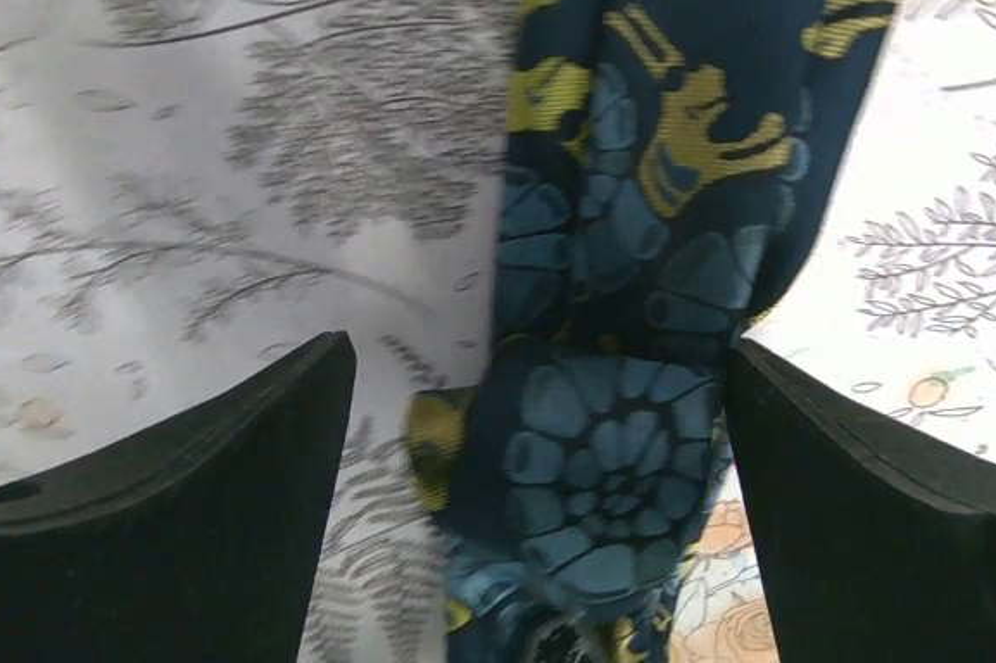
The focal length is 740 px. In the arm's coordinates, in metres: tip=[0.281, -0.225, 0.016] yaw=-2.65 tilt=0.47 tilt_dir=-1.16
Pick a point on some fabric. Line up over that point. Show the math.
Fabric: at (696, 57)
Going straight down, the gripper lands at: (540, 350)
Error right in the picture ≈ 0.025 m
Error up in the picture ≈ 0.059 m
Picture right, in the arm's axes = (cos(yaw), sin(yaw)) = (cos(-2.65), sin(-2.65)) = (-0.882, -0.472)
Picture up, in the arm's axes = (-sin(yaw), cos(yaw)) = (0.472, -0.882)
Move = error right × picture right + error up × picture up = 0.025 × (-0.882, -0.472) + 0.059 × (0.472, -0.882) = (0.006, -0.064) m
Target = tip + move = (0.281, -0.225) + (0.006, -0.064) = (0.287, -0.289) m
Length of the move = √(0.006² + (-0.064)²) = 0.064 m
Already lined up (within 0.02 m)? 0.064 ≥ 0.02, so no
